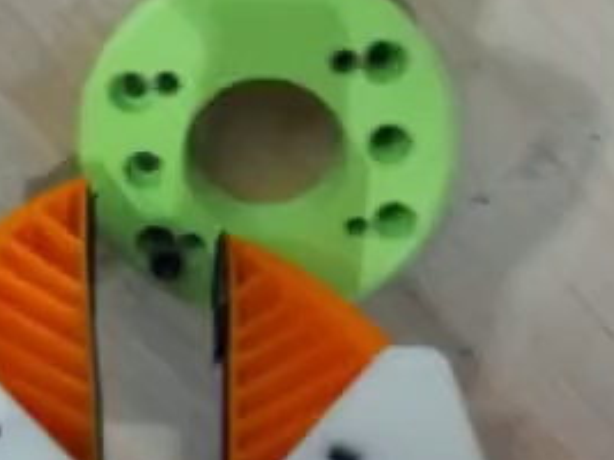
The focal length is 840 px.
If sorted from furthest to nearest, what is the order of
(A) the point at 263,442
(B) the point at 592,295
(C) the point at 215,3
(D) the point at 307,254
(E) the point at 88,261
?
(B) the point at 592,295 → (D) the point at 307,254 → (C) the point at 215,3 → (E) the point at 88,261 → (A) the point at 263,442

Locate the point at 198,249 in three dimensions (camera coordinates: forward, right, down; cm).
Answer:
(20.1, -2.6, 0.5)

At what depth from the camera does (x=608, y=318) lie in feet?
0.79

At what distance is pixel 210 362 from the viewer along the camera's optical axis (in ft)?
0.78

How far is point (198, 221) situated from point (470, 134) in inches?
2.86

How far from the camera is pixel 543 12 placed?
211 mm

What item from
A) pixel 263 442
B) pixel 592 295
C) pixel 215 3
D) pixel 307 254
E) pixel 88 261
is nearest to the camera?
pixel 263 442

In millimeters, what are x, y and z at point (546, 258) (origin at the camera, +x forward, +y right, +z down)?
(233, 61, 7)

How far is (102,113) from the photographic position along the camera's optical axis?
0.623 feet

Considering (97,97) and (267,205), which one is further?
(267,205)

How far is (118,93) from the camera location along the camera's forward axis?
0.20 m

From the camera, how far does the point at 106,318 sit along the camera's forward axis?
0.758 feet

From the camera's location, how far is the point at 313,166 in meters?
0.22

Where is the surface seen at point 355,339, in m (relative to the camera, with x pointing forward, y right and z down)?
(0.167, 0.009, 0.021)

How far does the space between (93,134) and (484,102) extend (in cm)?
9.7

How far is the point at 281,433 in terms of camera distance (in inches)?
5.47

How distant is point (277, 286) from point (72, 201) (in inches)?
1.90

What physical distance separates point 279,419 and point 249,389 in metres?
0.01

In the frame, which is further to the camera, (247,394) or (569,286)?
(569,286)

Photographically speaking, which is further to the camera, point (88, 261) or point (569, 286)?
point (569, 286)

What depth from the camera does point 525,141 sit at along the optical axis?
222 millimetres
